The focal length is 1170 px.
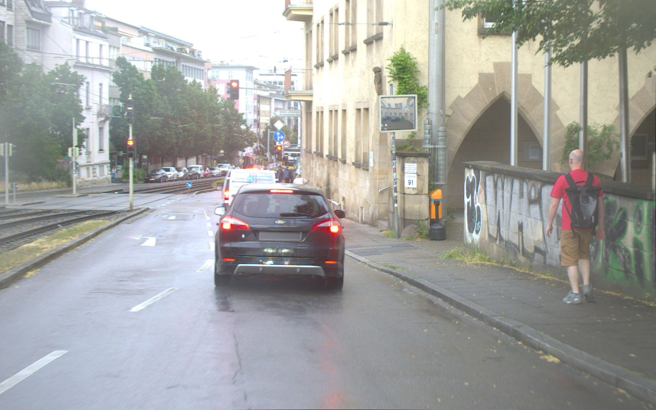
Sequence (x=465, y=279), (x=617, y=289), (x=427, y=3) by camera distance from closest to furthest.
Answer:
(x=617, y=289) < (x=465, y=279) < (x=427, y=3)

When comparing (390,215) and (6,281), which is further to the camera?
(390,215)

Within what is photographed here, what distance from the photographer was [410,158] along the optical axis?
95.9 feet

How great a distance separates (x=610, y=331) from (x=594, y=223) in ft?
5.04

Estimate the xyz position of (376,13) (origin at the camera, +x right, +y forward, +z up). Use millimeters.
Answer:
(1540, 35895, 5716)

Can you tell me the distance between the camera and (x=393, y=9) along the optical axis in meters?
33.9

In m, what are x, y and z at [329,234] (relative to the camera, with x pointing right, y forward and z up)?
(0.05, 15.34, -0.44)

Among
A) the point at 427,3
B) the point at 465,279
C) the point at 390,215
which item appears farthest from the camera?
the point at 390,215

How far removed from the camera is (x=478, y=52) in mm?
30977

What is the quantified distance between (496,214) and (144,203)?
110 ft

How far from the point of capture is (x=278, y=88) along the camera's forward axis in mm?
59230

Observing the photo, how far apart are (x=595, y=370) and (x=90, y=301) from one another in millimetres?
7507

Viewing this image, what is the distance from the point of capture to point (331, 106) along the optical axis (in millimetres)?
50045

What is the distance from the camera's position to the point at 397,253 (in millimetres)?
25969

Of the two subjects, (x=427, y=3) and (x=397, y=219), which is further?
(x=397, y=219)

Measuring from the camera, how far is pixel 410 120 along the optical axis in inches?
1144

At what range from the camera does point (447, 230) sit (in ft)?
94.7

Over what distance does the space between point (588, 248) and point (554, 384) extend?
395 cm

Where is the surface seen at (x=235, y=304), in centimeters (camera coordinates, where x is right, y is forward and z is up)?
(-117, 1513, -134)

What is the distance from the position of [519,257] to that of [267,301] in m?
5.67

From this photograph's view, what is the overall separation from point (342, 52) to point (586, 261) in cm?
3348

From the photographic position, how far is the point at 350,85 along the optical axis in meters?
42.8

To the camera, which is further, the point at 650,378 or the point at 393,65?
the point at 393,65
